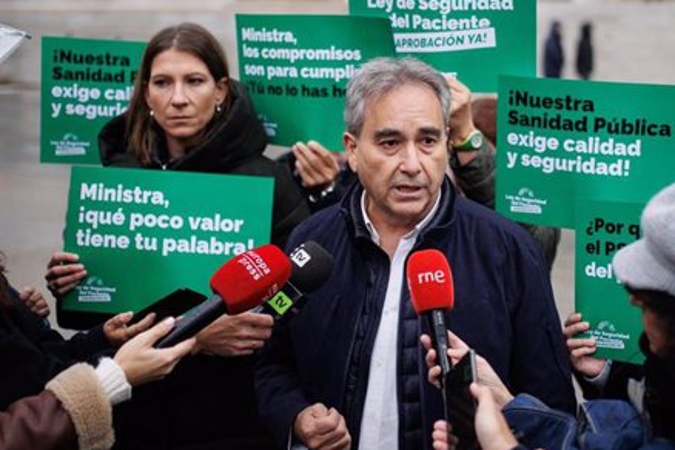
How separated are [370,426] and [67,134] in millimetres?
2298

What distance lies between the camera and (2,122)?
711 inches

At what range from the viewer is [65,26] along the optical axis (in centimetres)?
3342

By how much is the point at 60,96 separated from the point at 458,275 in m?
2.34

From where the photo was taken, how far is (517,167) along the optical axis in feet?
9.32

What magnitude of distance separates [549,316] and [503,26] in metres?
1.26

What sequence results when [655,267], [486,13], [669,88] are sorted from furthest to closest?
[486,13], [669,88], [655,267]

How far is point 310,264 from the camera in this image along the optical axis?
2.21m

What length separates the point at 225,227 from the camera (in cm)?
284

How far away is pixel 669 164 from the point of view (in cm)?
259

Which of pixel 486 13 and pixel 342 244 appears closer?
pixel 342 244

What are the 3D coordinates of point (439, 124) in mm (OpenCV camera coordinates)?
(273, -269, 2415)

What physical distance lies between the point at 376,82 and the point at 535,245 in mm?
604

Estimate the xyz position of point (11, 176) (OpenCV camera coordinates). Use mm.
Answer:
(-4104, -623, 11877)

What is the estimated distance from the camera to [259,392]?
2.48 meters

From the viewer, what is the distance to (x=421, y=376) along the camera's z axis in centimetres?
222

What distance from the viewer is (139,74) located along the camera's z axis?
3244 mm

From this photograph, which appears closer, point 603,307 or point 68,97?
point 603,307

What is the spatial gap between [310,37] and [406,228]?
4.20ft

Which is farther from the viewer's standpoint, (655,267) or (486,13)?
(486,13)

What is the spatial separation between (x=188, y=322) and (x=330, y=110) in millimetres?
1629

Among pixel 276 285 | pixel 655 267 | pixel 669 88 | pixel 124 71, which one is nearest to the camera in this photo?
pixel 655 267

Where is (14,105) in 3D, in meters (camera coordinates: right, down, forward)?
(-7.45, -2.78, 21.66)
